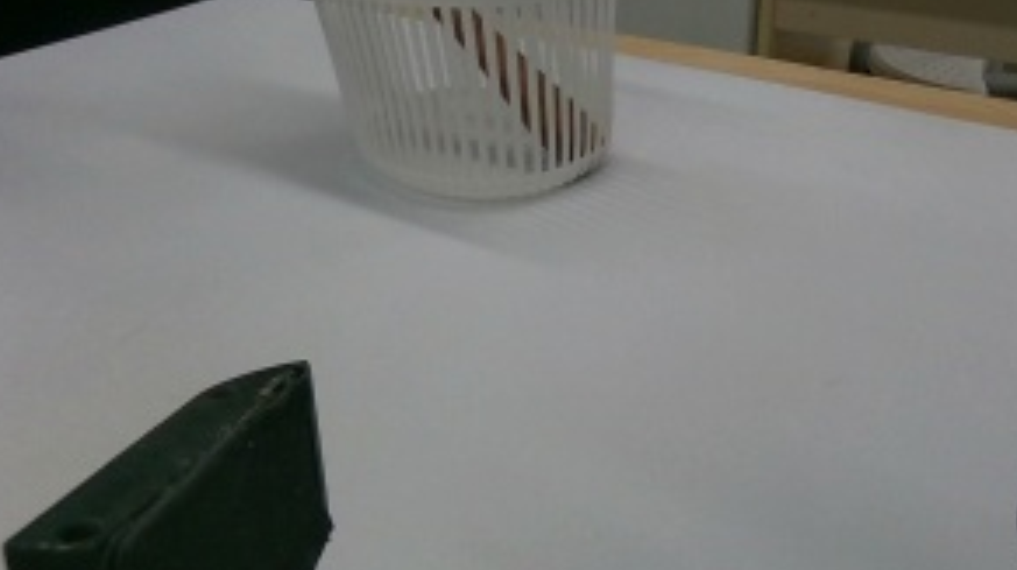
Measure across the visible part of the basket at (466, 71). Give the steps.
True span ≈ 11.8 cm
Edge pixels: (333, 61), (613, 61)
Apparent span = 613 - 333 = 280 px
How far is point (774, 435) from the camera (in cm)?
22.0
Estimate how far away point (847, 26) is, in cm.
139.3
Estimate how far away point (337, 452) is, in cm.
21.9
